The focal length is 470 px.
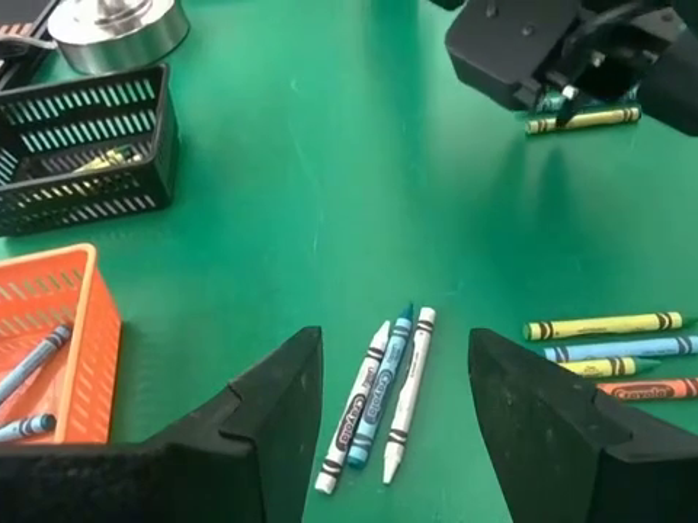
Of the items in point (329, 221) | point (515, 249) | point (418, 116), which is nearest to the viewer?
point (515, 249)

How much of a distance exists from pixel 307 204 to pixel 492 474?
0.20 m

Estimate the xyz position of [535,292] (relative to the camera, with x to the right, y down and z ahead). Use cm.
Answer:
(10.6, 1.8, 26.5)

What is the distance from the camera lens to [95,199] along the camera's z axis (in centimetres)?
31.4

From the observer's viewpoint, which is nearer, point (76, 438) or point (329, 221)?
point (76, 438)

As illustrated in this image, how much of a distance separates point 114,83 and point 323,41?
0.19 metres

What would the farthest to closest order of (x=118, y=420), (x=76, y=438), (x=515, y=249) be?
(x=515, y=249) → (x=118, y=420) → (x=76, y=438)

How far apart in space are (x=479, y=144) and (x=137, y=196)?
241mm

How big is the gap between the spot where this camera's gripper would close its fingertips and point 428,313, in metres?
0.15

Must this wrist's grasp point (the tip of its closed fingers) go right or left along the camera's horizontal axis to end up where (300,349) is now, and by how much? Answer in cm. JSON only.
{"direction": "left", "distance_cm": 2.1}

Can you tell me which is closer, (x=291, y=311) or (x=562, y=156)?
(x=291, y=311)

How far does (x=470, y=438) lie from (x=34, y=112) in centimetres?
38.6

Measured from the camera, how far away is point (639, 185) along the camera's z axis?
0.30m

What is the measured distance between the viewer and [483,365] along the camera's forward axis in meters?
0.09

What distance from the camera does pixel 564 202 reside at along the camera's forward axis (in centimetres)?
29.9

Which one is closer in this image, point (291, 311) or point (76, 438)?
point (76, 438)

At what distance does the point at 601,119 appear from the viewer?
333 millimetres

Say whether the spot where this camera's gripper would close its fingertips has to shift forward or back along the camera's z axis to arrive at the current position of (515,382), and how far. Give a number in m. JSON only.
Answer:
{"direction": "back", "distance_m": 0.030}

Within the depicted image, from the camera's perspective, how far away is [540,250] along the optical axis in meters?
0.28

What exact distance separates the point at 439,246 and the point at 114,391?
205 mm

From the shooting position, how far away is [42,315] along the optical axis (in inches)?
10.76

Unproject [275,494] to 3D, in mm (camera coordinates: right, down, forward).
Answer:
(-10, 33, 65)

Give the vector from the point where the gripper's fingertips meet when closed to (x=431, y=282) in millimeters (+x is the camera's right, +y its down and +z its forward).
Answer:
(37, -8, 167)

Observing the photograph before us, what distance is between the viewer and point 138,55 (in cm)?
44.8

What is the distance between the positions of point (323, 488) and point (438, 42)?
37.4 centimetres

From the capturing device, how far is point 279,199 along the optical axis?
33.0 centimetres

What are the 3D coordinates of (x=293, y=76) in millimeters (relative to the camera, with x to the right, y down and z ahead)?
(-49, -163, 415)
